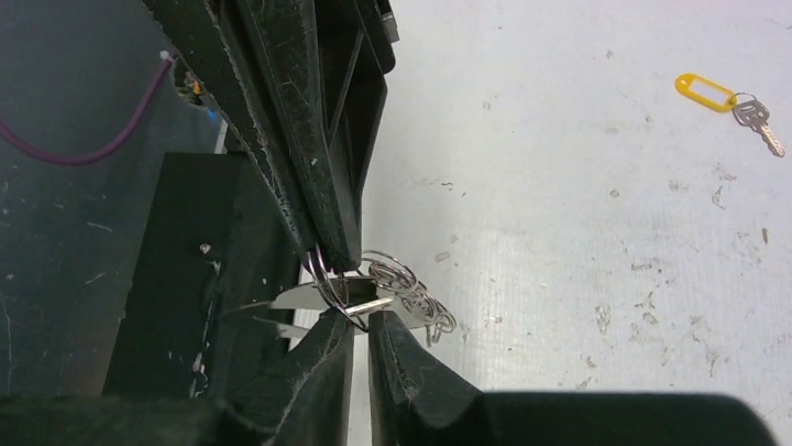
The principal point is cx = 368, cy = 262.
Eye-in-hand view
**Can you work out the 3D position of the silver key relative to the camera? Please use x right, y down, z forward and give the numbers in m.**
(0.313, -0.120, 0.385)

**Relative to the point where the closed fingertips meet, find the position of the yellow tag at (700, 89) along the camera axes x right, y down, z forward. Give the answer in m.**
(0.282, -0.163, 0.247)

